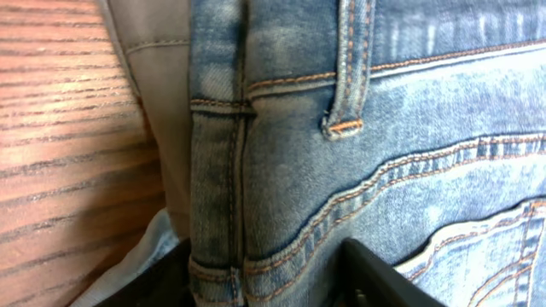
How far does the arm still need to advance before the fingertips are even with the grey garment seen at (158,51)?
1.9 cm

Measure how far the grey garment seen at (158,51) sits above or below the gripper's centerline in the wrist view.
6.4 cm up

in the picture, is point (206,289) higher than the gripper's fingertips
no

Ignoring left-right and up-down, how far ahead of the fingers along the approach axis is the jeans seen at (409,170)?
1.8 cm

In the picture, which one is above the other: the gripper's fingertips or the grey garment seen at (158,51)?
the grey garment seen at (158,51)

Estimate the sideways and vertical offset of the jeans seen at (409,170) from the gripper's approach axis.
5.1 cm right, 2.3 cm up

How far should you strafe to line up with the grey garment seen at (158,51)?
3.5 cm left

